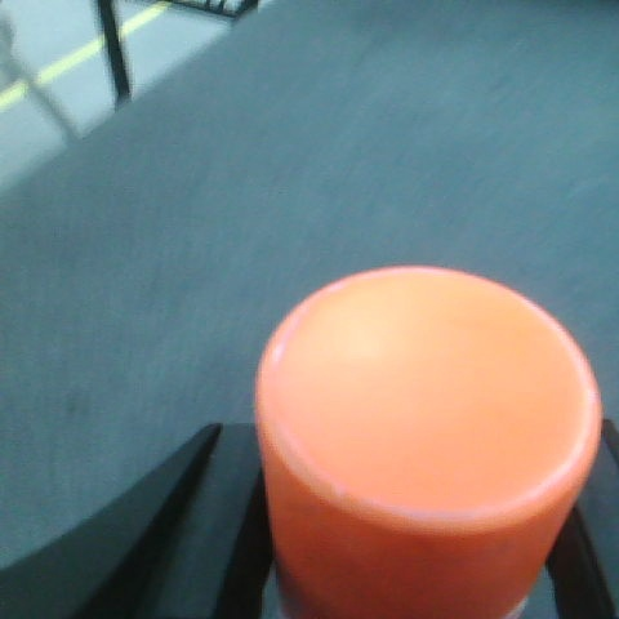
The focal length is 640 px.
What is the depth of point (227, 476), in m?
0.094
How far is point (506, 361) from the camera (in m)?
0.087
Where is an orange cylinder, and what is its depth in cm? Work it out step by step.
Pixel: (428, 413)
Endpoints: (261, 442), (597, 442)
Apparent size = 597 - 261 = 336 px
Actual size ~ 4.2 cm
Depth = focal length * actual size / apparent size = 640 * 4.2 / 336 = 8.0 cm
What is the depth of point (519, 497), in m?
0.072
